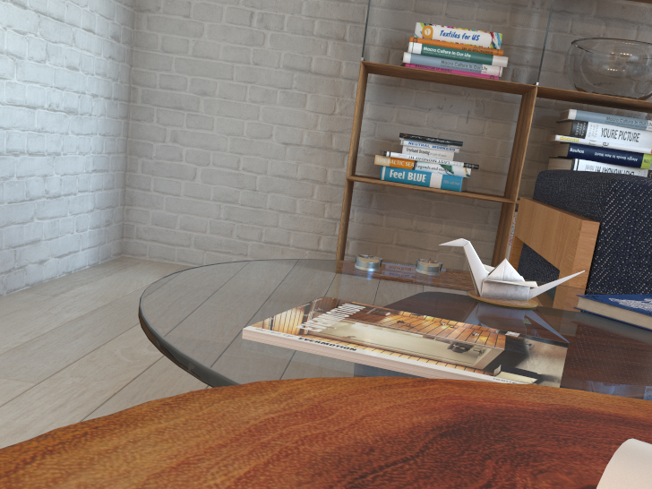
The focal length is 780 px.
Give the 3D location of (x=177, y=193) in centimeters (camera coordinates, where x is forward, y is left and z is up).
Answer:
(361, 66, 22)

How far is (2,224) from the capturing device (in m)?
2.57

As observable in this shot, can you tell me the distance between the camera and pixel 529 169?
3.43 metres

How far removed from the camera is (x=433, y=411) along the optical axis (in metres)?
0.53

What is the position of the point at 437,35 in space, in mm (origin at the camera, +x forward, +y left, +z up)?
(3090, -422, 772)

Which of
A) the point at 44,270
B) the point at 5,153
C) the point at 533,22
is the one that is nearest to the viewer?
the point at 5,153

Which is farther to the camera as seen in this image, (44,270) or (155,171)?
(155,171)

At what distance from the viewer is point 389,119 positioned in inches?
137

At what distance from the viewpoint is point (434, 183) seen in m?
3.13

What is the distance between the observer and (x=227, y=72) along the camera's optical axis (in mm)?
3530

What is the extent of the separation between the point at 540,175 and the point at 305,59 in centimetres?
132

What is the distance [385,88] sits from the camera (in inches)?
136

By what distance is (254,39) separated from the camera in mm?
3505

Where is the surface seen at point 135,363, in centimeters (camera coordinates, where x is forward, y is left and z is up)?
(205, 50, -31)

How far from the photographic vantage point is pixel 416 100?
3454 mm

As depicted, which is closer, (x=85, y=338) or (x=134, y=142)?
(x=85, y=338)

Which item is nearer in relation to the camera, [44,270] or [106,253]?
[44,270]

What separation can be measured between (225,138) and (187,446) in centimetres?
322

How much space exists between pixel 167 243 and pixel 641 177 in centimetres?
239

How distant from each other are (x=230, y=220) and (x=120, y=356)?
1.56 metres

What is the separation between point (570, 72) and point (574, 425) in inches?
112

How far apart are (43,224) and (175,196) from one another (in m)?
0.84

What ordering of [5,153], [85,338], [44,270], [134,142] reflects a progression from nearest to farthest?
[85,338]
[5,153]
[44,270]
[134,142]
